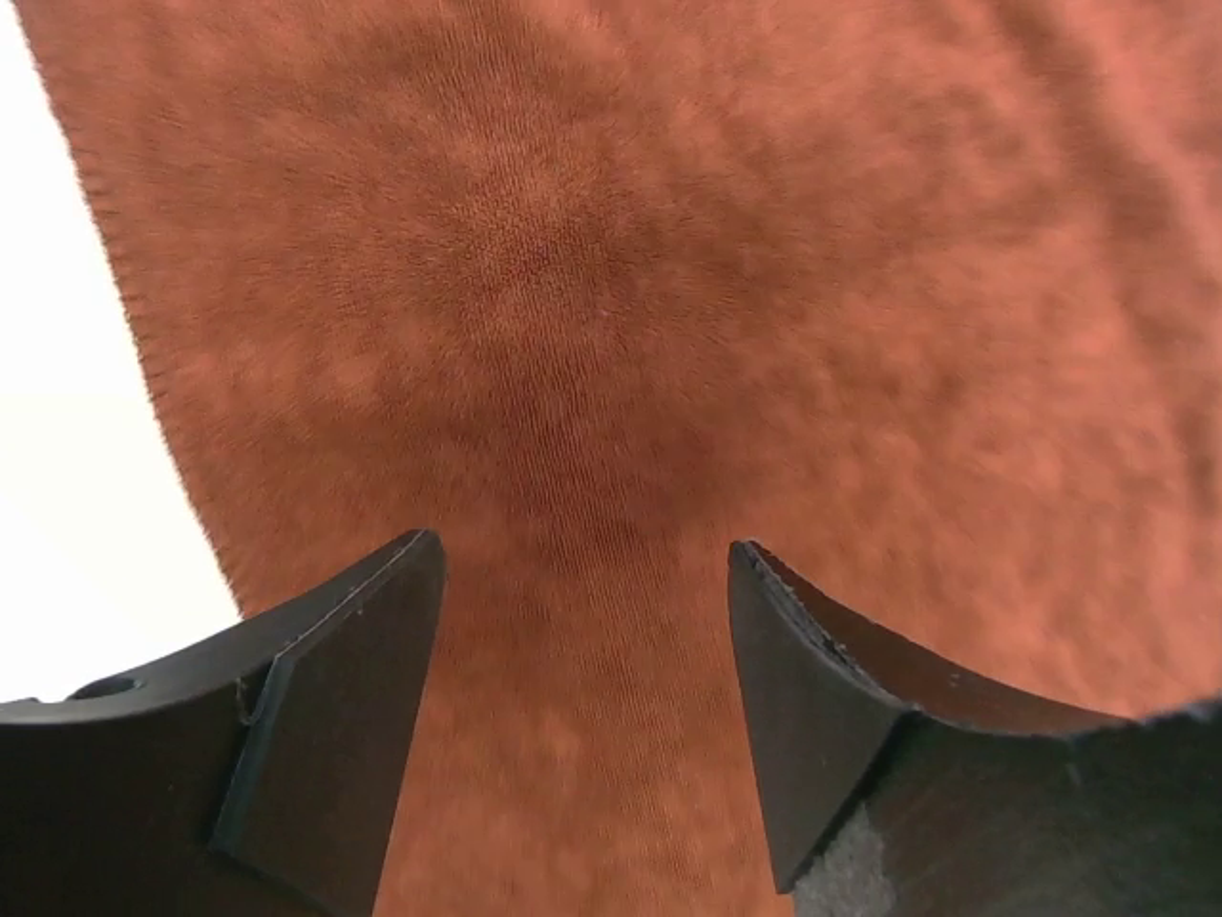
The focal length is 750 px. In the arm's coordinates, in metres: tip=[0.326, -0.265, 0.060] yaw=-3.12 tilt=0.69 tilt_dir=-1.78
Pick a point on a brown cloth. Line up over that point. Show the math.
Brown cloth: at (604, 291)
Where the gripper would land: (557, 497)
Offset right in the image ≈ 0.012 m
Offset up in the image ≈ 0.052 m
Image right, in the arm's axes = (cos(yaw), sin(yaw)) = (cos(-3.12), sin(-3.12)) = (-1.000, -0.022)
Image up, in the arm's axes = (-sin(yaw), cos(yaw)) = (0.022, -1.000)
Move = offset right * image right + offset up * image up = 0.012 * (-1.000, -0.022) + 0.052 * (0.022, -1.000) = (-0.011, -0.052) m
Target = tip + move = (0.326, -0.265) + (-0.011, -0.052) = (0.315, -0.317) m
Distance to move = sqrt((-0.011)^2 + (-0.052)^2) = 0.053 m
Lined up before the move (within 0.02 m)? 0.053 >= 0.02, so no
